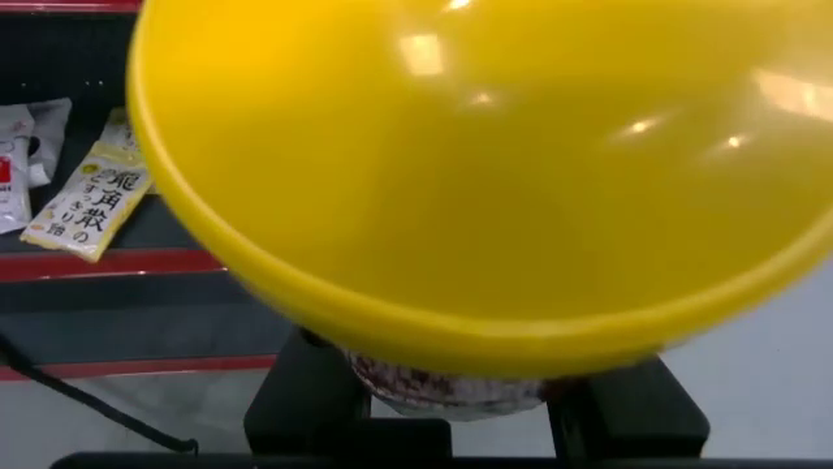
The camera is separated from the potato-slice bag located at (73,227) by 24.3 in.
